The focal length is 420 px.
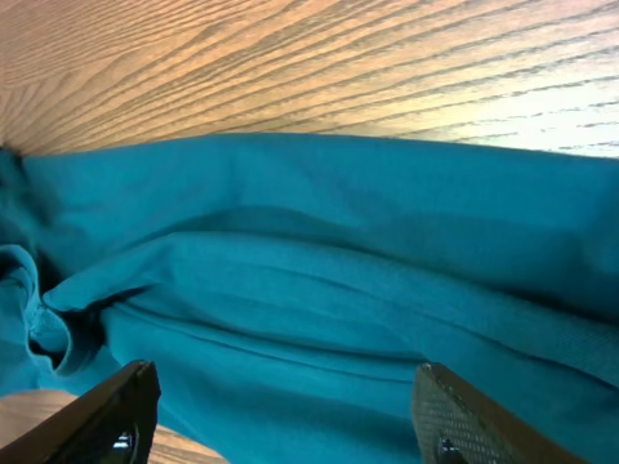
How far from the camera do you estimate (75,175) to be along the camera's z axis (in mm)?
346

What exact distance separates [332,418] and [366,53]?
20.0 cm

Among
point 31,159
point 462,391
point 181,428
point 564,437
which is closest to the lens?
point 462,391

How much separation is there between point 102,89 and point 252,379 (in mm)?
274

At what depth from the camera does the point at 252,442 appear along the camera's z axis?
0.246 meters

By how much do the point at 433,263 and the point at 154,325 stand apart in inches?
7.92

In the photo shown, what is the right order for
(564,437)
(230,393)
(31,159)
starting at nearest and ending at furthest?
(564,437) → (230,393) → (31,159)

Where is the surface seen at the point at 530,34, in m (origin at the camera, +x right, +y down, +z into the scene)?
(0.099, -0.089, 0.191)

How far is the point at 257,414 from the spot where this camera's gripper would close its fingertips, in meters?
0.173

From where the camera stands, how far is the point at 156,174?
296mm

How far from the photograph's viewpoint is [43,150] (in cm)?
40.1

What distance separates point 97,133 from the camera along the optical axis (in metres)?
0.356

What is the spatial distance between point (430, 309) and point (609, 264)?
71 mm

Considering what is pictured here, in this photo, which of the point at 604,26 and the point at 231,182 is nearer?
the point at 604,26

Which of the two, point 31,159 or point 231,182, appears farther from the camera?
point 31,159

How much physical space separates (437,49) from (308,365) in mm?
183

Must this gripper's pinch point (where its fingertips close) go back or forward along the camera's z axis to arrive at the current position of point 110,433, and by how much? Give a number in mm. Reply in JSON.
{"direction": "back", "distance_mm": 24}

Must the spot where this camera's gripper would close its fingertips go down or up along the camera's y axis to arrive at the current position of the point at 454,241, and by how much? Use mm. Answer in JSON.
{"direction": "up", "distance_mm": 30}

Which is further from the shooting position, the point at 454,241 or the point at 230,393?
the point at 230,393

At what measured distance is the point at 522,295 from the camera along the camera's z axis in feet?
0.614

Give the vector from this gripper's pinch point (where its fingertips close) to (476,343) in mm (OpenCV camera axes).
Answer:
(80, 15, 96)

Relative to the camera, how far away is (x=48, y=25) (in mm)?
391

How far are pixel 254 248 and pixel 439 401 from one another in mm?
174

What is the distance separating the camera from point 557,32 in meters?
0.187

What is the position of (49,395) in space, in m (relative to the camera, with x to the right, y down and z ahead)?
(-0.265, 0.166, 0.407)

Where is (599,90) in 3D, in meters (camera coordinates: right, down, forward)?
(0.120, -0.059, 0.180)

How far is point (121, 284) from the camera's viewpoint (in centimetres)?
29.0
